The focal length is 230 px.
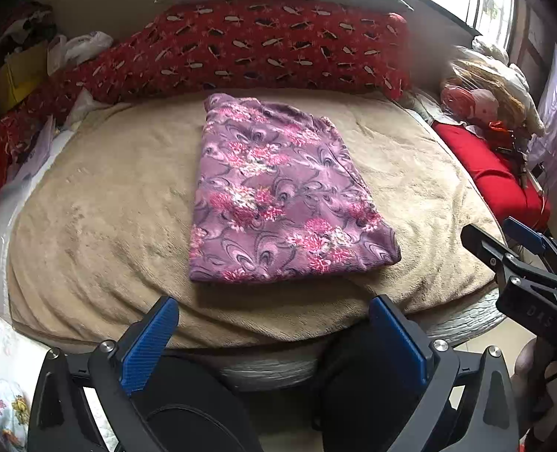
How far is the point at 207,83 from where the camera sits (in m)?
0.503

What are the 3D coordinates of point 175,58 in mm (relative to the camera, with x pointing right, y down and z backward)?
(-264, -434, -424)

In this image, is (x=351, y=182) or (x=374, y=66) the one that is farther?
(x=374, y=66)

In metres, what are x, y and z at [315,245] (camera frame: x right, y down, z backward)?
(0.037, 0.019, -0.227)

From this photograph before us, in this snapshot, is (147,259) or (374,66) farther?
(374,66)

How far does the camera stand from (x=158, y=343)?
8.1cm

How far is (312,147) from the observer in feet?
0.994

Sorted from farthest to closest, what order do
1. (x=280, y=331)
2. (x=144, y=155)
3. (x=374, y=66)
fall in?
(x=374, y=66) > (x=144, y=155) > (x=280, y=331)

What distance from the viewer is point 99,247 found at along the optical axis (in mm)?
231

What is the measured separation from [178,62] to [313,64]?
13.99 inches

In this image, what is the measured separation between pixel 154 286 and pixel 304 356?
0.613ft

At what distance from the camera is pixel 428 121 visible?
24.42 inches

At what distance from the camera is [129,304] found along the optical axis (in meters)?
0.200

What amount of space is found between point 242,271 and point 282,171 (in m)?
0.128

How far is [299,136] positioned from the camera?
313mm

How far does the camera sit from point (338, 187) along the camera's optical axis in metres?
0.276

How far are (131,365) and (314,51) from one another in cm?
67.0

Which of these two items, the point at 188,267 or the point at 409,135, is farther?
the point at 409,135

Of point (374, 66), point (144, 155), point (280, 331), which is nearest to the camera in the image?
point (280, 331)

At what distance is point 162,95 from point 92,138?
0.231 m

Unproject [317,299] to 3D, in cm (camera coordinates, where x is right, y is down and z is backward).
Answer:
(4.2, 7.8, -23.2)

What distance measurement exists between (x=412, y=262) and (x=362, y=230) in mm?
89

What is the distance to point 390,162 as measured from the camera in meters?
0.356
